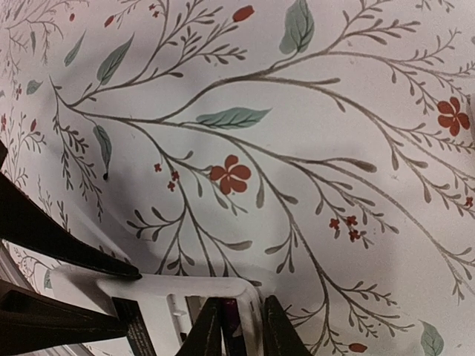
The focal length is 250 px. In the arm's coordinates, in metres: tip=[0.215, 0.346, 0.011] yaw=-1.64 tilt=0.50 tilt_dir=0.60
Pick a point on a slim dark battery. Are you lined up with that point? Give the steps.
Slim dark battery: at (231, 326)
Where the gripper would land: (241, 306)
Gap right in the picture ≈ -0.001 m
Gap up in the picture ≈ -0.004 m
Picture right, in the arm's axes = (cos(yaw), sin(yaw)) = (cos(-1.64), sin(-1.64)) = (-0.069, -0.998)
Picture up, in the arm's axes = (-sin(yaw), cos(yaw)) = (0.998, -0.069)
Move = gap right · picture right + gap up · picture up = -0.001 · (-0.069, -0.998) + (-0.004) · (0.998, -0.069) = (-0.004, 0.001) m
Target = tip + move = (0.215, 0.346) + (-0.004, 0.001) = (0.211, 0.347) m
Length of the move = √((-0.004)² + 0.001²) = 0.004 m
Lined up (within 0.02 m)? 0.004 < 0.02, so yes
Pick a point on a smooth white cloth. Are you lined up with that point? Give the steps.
Smooth white cloth: at (312, 185)
Where the gripper would land: (241, 306)
Gap right in the picture ≈ 0.026 m
Gap up in the picture ≈ 0.049 m
Picture right, in the arm's axes = (cos(yaw), sin(yaw)) = (cos(-1.64), sin(-1.64)) = (-0.069, -0.998)
Picture up, in the arm's axes = (-sin(yaw), cos(yaw)) = (0.998, -0.069)
Move = gap right · picture right + gap up · picture up = 0.026 · (-0.069, -0.998) + 0.049 · (0.998, -0.069) = (0.047, -0.029) m
Target = tip + move = (0.215, 0.346) + (0.047, -0.029) = (0.262, 0.317) m
Length of the move = √(0.047² + (-0.029)²) = 0.055 m
Lined up (within 0.02 m)? 0.055 ≥ 0.02, so no
